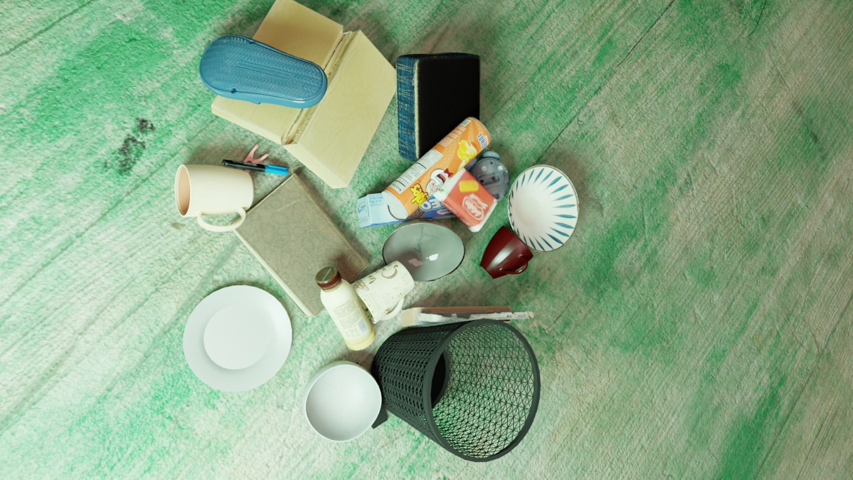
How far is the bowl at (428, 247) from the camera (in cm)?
112.6
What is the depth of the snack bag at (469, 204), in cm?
113.7
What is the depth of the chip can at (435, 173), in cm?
108.1
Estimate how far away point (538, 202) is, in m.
1.222
